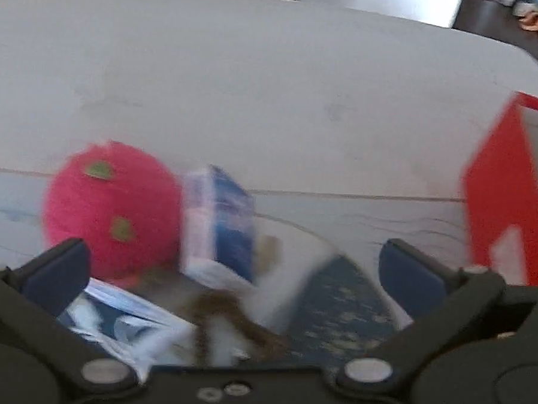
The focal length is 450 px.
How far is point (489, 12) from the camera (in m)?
2.118
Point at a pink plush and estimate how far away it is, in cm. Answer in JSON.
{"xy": [113, 196], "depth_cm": 23.6}
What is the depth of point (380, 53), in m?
0.469
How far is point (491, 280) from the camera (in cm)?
8.4
